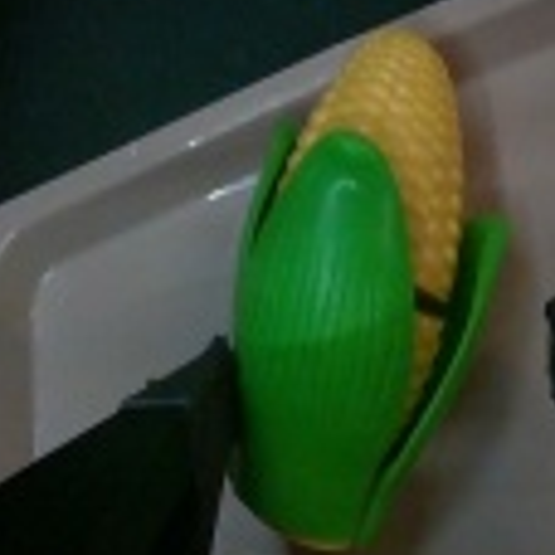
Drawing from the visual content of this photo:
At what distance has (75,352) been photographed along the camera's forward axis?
207 mm

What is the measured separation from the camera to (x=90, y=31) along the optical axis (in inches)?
8.71

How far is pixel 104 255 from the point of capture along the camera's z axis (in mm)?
208

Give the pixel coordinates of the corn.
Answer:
[367,294]

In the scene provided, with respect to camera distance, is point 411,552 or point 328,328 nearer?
point 328,328

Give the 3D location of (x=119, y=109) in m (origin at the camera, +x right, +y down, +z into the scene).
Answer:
(-0.042, -0.035, 0.215)

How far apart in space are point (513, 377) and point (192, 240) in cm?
8.5

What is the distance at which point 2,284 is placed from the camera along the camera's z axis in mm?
207

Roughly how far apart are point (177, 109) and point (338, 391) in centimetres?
9.5

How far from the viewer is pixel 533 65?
7.10 inches

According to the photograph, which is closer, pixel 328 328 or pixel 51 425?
pixel 328 328

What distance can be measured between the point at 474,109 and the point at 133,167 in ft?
0.282

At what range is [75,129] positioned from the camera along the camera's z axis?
0.218 meters

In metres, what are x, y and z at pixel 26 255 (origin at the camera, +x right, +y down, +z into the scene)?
(-0.064, -0.004, 0.208)

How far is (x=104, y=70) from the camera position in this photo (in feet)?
0.715

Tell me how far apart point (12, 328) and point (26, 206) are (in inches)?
0.95

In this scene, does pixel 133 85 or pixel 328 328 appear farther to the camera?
pixel 133 85

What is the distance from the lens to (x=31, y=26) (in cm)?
22.7
